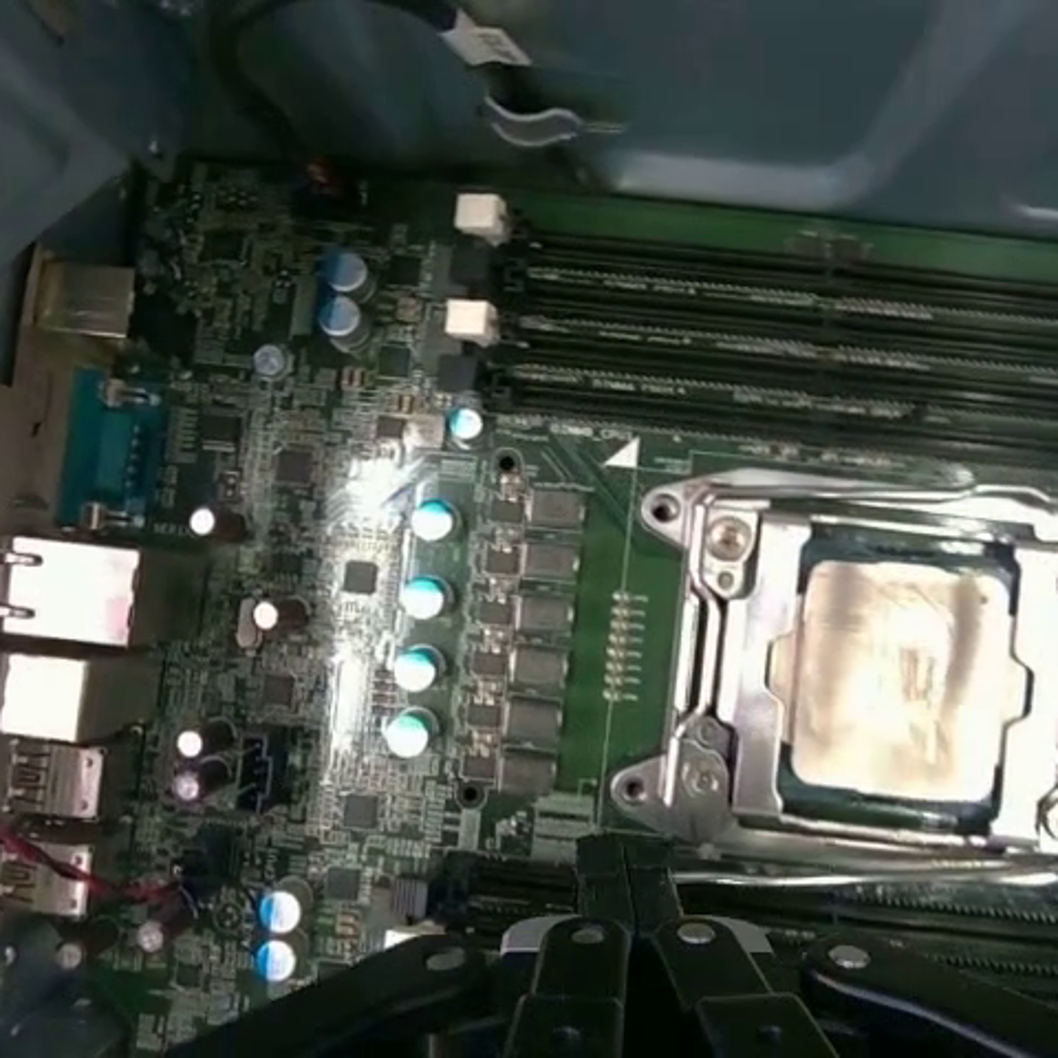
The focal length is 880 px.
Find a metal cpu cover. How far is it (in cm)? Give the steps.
Position in the image: (891, 666)
Opposite edges: (870, 868), (901, 488)
Span in the image = √((901 - 870)² + (868 - 488)²) = 381 px
True span ≈ 7.4 cm
Depth = focal length × true span / span in the image = 880 × 7.4 / 381 = 17.1 cm
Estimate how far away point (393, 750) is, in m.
0.172
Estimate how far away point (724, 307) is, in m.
0.172
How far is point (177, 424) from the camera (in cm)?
17.7
